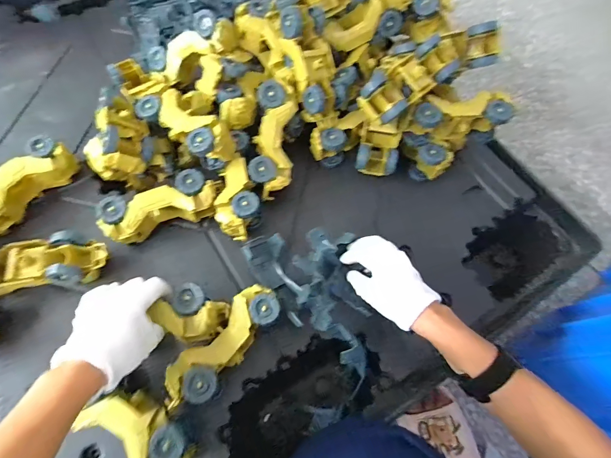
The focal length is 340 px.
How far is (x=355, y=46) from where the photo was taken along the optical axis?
0.547 meters

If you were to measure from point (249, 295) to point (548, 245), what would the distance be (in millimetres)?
524

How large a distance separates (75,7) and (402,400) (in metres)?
0.993

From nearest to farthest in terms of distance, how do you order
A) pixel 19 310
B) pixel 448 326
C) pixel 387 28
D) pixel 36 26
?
pixel 448 326 → pixel 19 310 → pixel 387 28 → pixel 36 26

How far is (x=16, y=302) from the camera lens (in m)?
0.448

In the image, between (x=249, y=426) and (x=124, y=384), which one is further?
(x=249, y=426)

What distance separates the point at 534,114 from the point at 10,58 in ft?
3.640

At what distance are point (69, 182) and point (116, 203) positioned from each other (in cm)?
13.7

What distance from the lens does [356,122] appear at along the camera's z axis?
21.25 inches

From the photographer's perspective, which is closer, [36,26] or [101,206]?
[101,206]

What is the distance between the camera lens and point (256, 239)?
0.487 meters

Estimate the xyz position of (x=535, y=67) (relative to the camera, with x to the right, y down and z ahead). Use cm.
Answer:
(58.2, -40.9, 86.8)

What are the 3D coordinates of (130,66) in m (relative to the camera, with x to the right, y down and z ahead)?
(-0.303, -0.281, 0.578)

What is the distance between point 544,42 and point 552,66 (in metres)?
0.106

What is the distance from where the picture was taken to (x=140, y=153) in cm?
47.2

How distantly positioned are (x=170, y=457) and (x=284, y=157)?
1.313 feet

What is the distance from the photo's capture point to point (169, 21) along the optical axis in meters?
0.644

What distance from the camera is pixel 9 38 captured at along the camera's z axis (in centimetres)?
65.4

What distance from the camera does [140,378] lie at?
41.6 cm

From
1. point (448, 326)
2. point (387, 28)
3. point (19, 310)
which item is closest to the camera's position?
point (448, 326)

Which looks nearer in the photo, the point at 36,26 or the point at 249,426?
the point at 249,426

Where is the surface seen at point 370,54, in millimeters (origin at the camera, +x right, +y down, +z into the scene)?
(110, -299, 579)

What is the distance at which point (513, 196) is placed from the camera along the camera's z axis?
1.840ft
